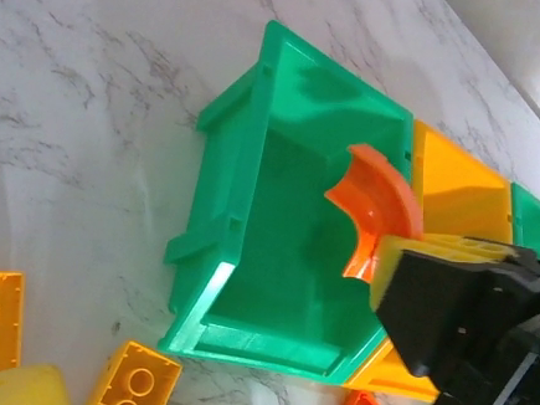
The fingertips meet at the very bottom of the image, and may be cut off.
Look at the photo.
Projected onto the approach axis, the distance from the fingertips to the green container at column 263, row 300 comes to 186 mm.
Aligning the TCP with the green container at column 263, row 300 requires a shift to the left.
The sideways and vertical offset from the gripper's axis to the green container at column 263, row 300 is 29 mm left and 118 mm down.
